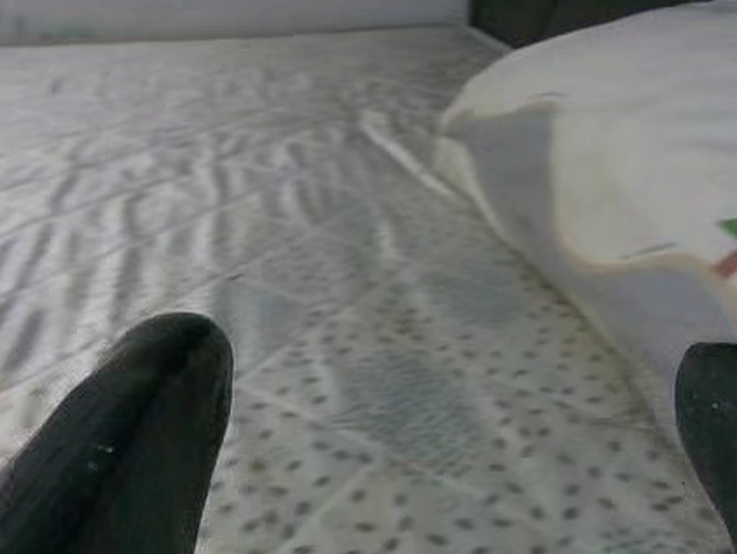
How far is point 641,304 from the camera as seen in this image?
358 mm

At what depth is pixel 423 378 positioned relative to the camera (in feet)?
1.35

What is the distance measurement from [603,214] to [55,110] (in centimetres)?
76.1

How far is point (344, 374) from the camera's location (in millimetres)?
416

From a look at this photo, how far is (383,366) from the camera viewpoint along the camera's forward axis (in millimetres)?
424

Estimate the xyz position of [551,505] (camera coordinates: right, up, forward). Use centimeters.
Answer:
(8.6, -10.7, 32.3)

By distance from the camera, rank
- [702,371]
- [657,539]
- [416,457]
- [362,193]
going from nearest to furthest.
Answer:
[702,371] < [657,539] < [416,457] < [362,193]

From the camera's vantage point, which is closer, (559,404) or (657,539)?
(657,539)

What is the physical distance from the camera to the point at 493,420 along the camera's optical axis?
38.0 cm

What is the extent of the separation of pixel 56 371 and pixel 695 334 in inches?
13.89

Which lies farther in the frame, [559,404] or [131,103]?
[131,103]

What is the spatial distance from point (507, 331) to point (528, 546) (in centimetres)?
17.9

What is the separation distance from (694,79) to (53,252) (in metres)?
0.47

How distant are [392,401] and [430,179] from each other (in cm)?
35.5

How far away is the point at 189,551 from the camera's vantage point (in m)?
0.09

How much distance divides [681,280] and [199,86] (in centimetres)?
83.5

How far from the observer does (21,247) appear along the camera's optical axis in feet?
1.90

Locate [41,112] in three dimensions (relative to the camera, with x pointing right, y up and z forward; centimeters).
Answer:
(-40.5, 20.3, 91.6)

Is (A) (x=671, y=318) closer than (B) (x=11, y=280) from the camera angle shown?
Yes

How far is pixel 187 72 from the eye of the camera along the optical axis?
1100 mm

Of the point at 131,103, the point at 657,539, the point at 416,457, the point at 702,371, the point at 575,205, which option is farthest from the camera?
the point at 131,103

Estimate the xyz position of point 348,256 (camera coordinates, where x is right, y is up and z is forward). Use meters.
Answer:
(-0.015, 0.016, 0.557)

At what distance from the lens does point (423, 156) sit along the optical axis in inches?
30.05
